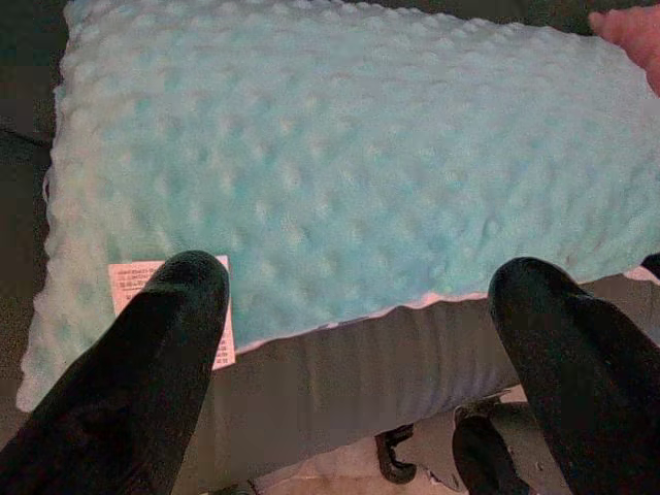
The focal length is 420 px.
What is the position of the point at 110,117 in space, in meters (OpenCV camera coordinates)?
(-0.097, -0.058, 0.178)

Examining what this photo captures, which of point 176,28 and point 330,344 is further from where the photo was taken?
point 330,344

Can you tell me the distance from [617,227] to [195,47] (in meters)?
0.271

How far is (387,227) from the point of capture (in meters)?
0.207

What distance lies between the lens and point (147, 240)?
169mm

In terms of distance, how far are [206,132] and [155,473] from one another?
0.493 feet

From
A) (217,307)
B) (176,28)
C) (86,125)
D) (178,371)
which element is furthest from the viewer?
(176,28)

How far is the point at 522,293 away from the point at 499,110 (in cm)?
19.0

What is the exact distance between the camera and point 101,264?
16.7cm

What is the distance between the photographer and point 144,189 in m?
0.172

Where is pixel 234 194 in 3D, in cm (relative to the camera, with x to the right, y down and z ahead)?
(-4.4, -2.5, 18.1)

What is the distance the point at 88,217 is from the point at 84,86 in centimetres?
6.4

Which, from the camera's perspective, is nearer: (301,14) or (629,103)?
(301,14)

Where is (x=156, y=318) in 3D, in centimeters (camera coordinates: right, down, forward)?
(-3.0, 1.1, 7.1)

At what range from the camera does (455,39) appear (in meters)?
0.258

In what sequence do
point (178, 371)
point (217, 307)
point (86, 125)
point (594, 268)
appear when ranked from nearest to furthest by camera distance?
point (178, 371) → point (217, 307) → point (86, 125) → point (594, 268)

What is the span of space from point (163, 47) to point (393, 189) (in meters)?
0.131

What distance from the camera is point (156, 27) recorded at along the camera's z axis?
20.6 centimetres

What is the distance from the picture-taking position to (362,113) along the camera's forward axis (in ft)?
0.692

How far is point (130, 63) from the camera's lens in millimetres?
191

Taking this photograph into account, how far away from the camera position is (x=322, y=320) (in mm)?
206

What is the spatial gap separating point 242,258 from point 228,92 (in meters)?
0.078

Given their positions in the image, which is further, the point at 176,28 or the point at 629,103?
the point at 629,103
